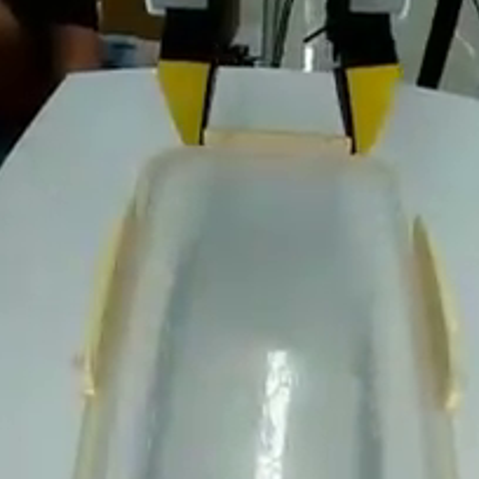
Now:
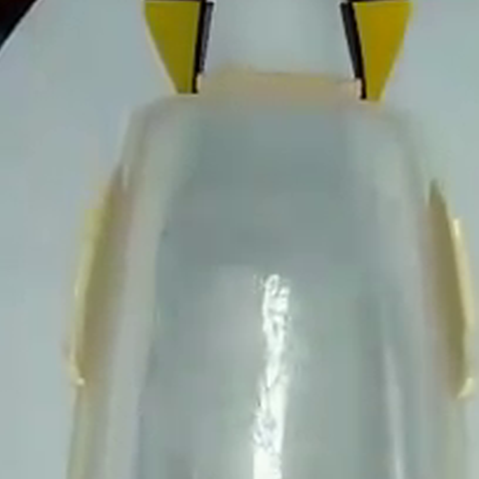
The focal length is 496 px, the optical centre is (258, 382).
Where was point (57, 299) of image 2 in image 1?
out of view
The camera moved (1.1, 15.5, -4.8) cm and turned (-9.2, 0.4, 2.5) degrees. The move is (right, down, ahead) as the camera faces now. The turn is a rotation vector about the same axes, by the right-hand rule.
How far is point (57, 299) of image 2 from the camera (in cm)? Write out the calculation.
Match in image 1: out of view, so can't triangulate
Estimated depth ≈ 24.6 cm
